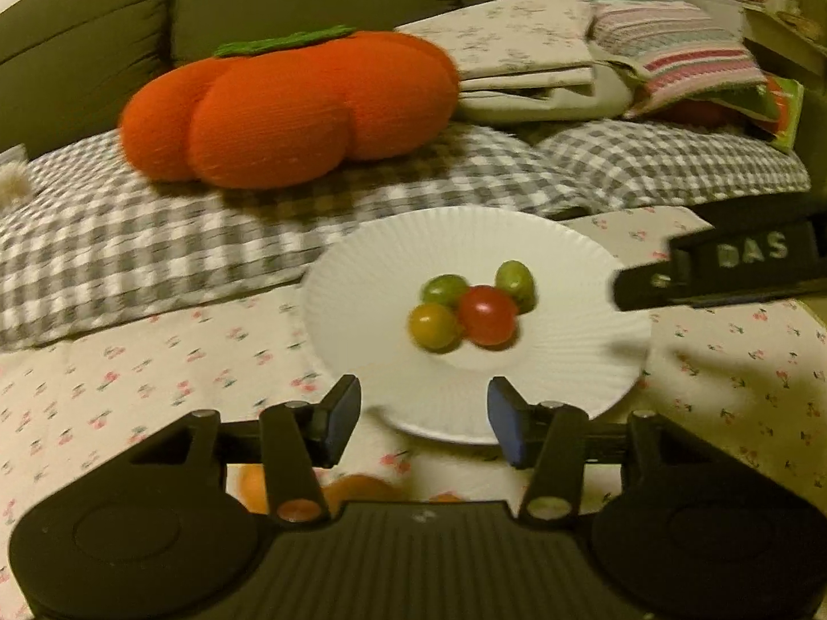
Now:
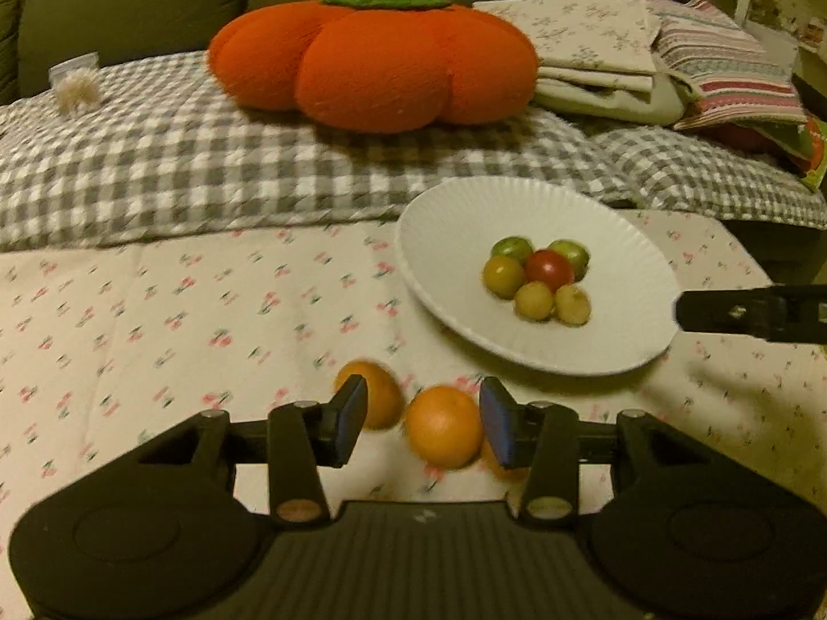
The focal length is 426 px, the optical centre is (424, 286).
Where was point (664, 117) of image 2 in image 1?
[611, 108]
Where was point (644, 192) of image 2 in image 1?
[601, 193]
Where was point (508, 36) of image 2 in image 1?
[416, 53]
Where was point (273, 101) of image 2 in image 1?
[173, 172]
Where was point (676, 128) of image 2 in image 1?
[627, 117]
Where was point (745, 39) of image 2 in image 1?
[685, 8]
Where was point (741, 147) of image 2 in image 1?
[702, 123]
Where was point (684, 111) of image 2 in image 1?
[633, 96]
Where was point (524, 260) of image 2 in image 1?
[455, 301]
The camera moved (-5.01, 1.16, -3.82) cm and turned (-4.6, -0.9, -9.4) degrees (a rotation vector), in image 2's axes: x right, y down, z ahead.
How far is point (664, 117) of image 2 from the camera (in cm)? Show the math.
In image 1: (611, 108)
Lens distortion: too large to triangulate
Depth by eye ≈ 52.0 cm
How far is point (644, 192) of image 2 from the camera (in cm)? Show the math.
In image 1: (601, 193)
Lens distortion: too large to triangulate
Depth by eye ≈ 45.7 cm
